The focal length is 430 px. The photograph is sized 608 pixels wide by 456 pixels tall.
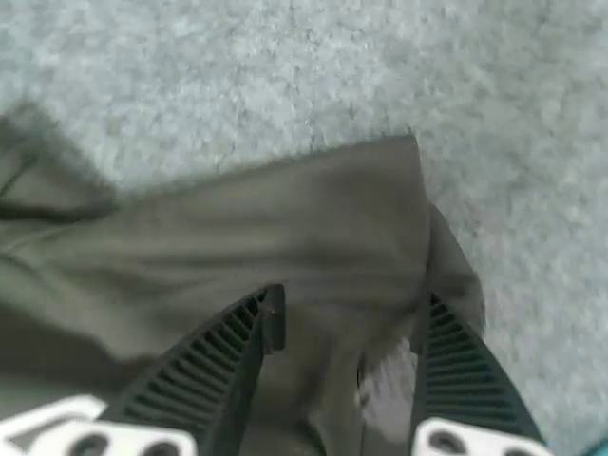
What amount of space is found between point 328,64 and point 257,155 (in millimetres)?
41

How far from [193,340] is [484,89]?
0.133 m

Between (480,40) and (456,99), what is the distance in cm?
2.2

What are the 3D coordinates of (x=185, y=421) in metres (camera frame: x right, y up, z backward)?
(-0.024, -0.036, -0.080)

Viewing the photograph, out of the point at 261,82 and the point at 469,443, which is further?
the point at 261,82

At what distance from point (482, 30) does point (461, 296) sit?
97 millimetres

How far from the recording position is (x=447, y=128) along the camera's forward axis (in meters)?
0.161

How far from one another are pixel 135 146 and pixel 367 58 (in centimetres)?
8.8

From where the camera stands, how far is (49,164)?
149mm

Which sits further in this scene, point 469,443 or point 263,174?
point 263,174

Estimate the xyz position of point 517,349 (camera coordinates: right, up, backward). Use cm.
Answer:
(8.5, -5.1, -18.1)

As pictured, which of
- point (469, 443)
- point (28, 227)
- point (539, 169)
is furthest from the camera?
point (539, 169)

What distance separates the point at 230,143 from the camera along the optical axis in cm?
15.4

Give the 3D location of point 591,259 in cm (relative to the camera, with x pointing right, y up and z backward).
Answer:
(11.4, -1.3, -17.7)

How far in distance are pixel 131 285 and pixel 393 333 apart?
3.76 inches

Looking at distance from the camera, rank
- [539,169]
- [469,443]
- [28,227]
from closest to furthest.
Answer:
[469,443], [28,227], [539,169]

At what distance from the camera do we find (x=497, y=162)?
165 mm

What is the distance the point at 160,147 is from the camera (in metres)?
0.152

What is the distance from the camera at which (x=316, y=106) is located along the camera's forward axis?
154mm

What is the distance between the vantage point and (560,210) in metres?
0.172

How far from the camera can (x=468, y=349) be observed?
0.331 feet

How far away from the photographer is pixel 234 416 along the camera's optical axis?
0.307ft

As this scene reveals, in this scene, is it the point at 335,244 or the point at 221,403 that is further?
the point at 335,244
